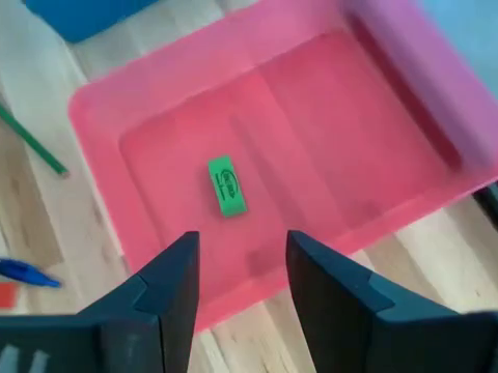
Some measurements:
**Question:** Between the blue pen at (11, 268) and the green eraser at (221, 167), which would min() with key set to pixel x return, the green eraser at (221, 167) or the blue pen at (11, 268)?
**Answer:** the blue pen

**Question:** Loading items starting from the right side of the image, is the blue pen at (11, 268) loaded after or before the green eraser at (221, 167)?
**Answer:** after

